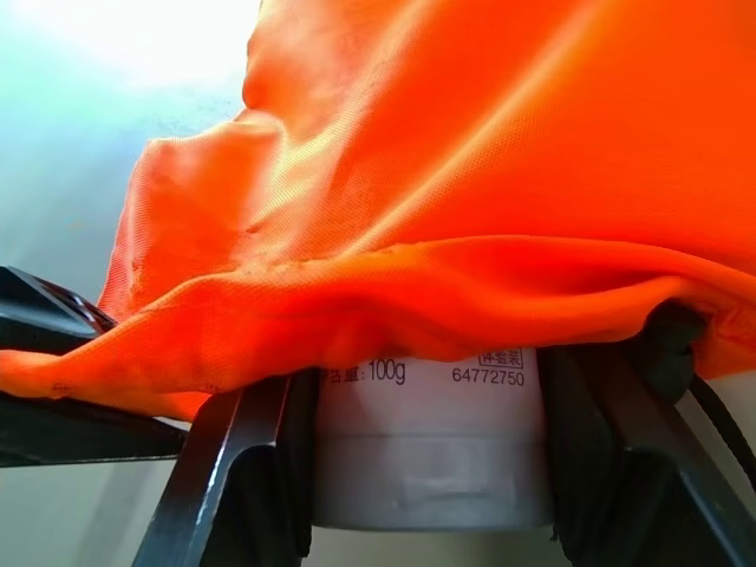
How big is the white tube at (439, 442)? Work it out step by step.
Actual span: about 3.6 cm
Edge pixels: (317, 447), (544, 438)
Span in pixels = sqrt((544 - 317)^2 + (447 - 438)^2) = 227 px
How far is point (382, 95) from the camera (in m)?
0.081
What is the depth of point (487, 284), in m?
0.061
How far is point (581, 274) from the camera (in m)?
0.062
